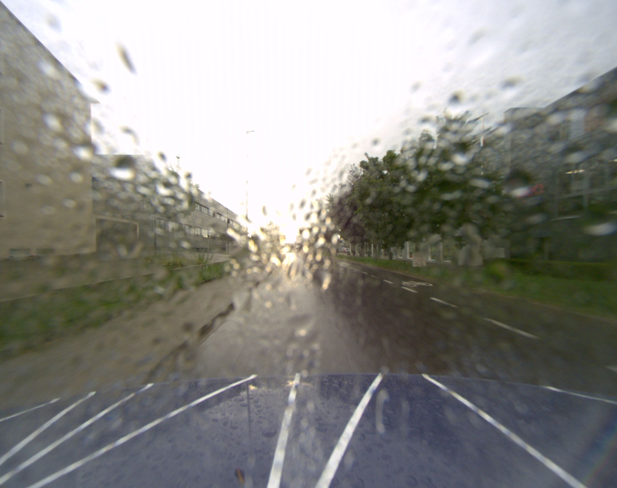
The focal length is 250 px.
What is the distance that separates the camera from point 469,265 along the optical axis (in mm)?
18521

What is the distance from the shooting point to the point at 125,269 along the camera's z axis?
1007cm

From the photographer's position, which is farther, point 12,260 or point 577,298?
point 12,260

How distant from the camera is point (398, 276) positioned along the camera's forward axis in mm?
13305

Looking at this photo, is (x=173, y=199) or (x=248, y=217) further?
(x=248, y=217)

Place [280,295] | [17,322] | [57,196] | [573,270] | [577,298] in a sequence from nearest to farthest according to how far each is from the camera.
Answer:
1. [17,322]
2. [577,298]
3. [280,295]
4. [573,270]
5. [57,196]

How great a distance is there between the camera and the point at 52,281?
683 cm

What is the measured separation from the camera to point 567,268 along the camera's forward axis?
1105 cm

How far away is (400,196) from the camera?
1396 cm

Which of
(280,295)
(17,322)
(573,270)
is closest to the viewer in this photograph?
(17,322)

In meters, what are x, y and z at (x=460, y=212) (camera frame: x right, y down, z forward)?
(6.98, -1.43, 11.68)

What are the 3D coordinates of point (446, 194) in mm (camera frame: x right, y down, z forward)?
(5803, -2075, 10715)

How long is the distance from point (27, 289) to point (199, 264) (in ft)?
20.4

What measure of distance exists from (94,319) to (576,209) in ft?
66.8

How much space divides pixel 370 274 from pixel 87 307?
13150 millimetres

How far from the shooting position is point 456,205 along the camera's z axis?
10.4 m

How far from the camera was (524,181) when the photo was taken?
568 inches

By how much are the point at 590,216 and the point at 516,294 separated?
10281 millimetres

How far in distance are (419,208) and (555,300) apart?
5.55 m

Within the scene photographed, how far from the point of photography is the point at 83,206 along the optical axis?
51.3 ft

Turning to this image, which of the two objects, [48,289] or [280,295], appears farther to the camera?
[280,295]

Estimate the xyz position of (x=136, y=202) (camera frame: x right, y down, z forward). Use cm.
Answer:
(-1794, -425, 2503)

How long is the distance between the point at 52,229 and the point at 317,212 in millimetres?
36429
